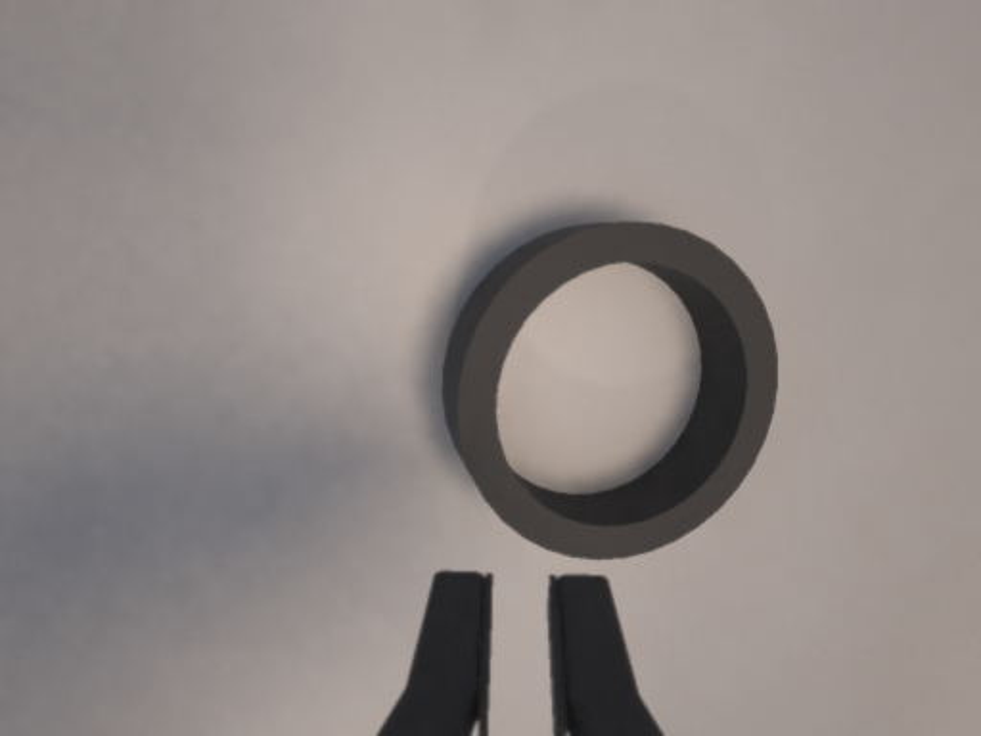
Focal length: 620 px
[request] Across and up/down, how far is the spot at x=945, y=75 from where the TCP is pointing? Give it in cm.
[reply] right by 13.9 and up by 7.2
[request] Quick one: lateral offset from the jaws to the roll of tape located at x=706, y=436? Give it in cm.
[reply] right by 6.0
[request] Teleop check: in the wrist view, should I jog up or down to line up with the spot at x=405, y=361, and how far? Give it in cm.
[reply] up by 0.4
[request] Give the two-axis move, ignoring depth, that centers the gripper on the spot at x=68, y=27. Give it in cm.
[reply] left by 10.7 and up by 8.9
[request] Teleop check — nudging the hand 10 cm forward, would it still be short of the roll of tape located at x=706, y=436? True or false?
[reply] false
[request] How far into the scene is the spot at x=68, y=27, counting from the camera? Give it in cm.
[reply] 14.6
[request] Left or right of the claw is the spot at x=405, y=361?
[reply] left
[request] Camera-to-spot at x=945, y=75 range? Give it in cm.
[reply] 20.6
